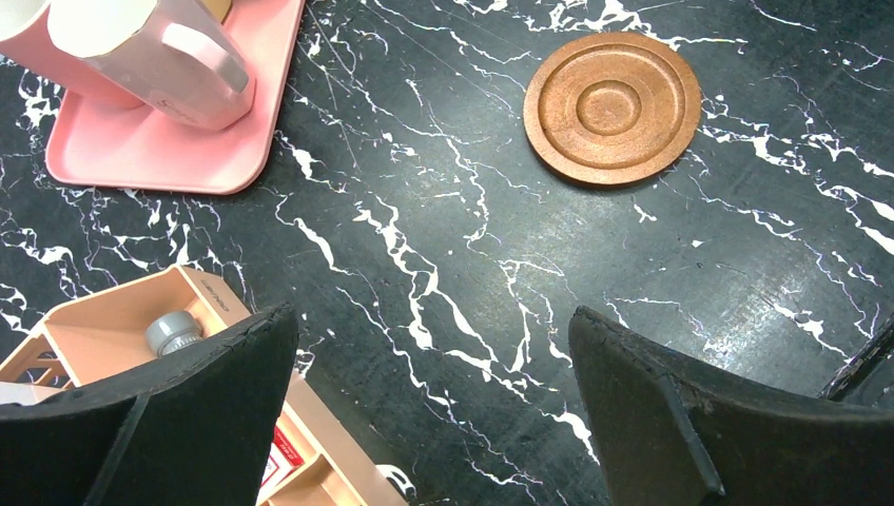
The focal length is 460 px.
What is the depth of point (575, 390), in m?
0.269
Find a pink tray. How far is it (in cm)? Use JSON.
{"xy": [116, 148], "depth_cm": 39.2}
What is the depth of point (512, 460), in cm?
26.8
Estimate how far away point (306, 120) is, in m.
0.356
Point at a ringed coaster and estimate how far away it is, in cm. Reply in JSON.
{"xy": [613, 99], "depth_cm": 29.7}
